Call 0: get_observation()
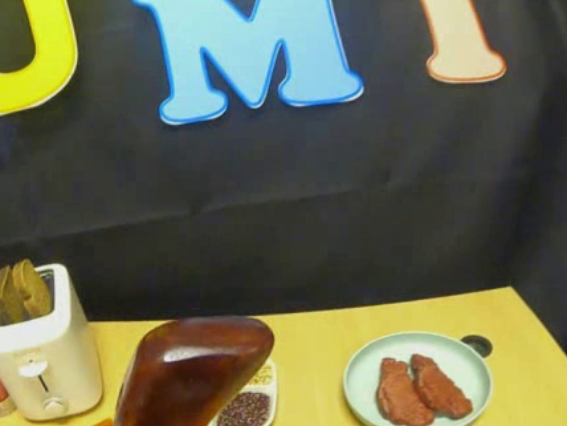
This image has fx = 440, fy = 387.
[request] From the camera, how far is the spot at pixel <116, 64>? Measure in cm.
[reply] 61.0cm
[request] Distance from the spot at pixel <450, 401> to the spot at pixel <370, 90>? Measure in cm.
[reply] 53.9cm
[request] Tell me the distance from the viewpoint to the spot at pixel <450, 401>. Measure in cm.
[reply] 45.0cm
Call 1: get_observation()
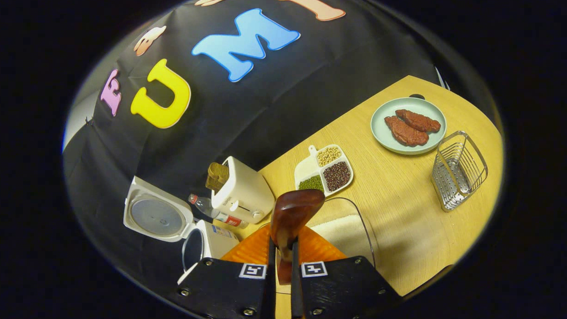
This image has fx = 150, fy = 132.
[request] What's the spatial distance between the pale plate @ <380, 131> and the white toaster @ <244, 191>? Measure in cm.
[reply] 38.4cm
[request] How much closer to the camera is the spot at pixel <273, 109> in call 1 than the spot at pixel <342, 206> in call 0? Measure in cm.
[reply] 21.7cm
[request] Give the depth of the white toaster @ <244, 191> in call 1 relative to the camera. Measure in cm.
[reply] 35.3cm
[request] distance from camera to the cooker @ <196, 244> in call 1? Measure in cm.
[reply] 27.3cm
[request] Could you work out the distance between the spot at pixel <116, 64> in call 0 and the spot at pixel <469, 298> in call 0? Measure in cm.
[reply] 73.0cm
